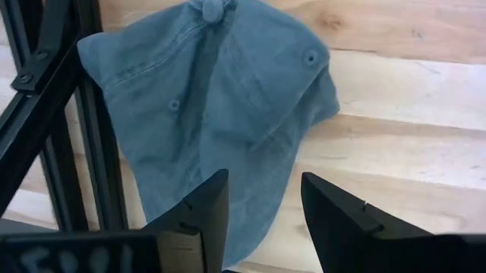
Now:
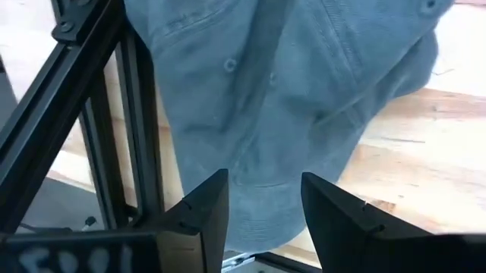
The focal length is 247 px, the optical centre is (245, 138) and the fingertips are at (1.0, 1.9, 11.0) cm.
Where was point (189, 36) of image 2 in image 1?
[137, 83]
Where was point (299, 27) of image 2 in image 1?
[221, 76]
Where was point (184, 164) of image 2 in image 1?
[144, 192]
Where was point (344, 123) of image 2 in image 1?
[276, 147]
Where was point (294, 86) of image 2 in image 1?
[220, 122]
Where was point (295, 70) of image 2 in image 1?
[221, 110]
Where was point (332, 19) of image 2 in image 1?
[243, 70]
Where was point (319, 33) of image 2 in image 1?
[235, 81]
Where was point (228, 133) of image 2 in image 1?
[178, 162]
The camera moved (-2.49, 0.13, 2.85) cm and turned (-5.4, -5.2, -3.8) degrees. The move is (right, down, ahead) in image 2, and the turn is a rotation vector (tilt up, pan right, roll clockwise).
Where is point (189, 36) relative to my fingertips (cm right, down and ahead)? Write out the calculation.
In image 1: (137, 83)
Lens distortion: small
With the camera's turn undone = (137, 83) rotated by (5.4, 5.2, 3.8) degrees = (165, 54)
Disparity in x = 165 − 189 = -24 px
Pixels from centre = 165 − 245 = -80 px
Depth = (focal length × move right − pixels from centre × move ahead) ÷ disparity = (247 × (-2.49) − (-80) × 2.85) ÷ (-24) = (-615.03 − (-228)) ÷ (-24) = -387.03 ÷ (-24) = 16.1 cm
Right of the camera = (x − centre x) × depth ÷ focal length = (189 − 245) × 16.1 ÷ 247 = -3.7 cm
Down from the camera = (y − centre y) × depth ÷ focal length = (36 − 138) × 16.1 ÷ 247 = -6.6 cm
Offset = (right, down, depth) − fingertips = (-3.7, -6.6, 16.1) − (1.0, 1.9, 11.0) = (-4.7, -8.5, 5.1) cm
Would closing now pinch that exact spot? no
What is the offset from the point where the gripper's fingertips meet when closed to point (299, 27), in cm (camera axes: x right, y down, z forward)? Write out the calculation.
In image 1: (221, 76)
Lens distortion: small
With the camera's turn undone = (221, 76) rotated by (5.4, 5.2, 3.8) degrees = (248, 50)
Disparity in x = 248 − 299 = -51 px
Pixels from centre = 248 − 245 = 3 px
Depth = (focal length × move right − pixels from centre × move ahead) ÷ disparity = (247 × (-2.49) − 3 × 2.85) ÷ (-51) = (-615.03 − 8.55) ÷ (-51) = -623.58 ÷ (-51) = 12.2 cm
Right of the camera = (x − centre x) × depth ÷ focal length = (299 − 245) × 12.2 ÷ 247 = 2.7 cm
Down from the camera = (y − centre y) × depth ÷ focal length = (27 − 138) × 12.2 ÷ 247 = -5.5 cm
Offset = (right, down, depth) − fingertips = (2.7, -5.5, 12.2) − (1.0, 1.9, 11.0) = (1.7, -7.4, 1.2) cm
Would closing now pinch that exact spot? no
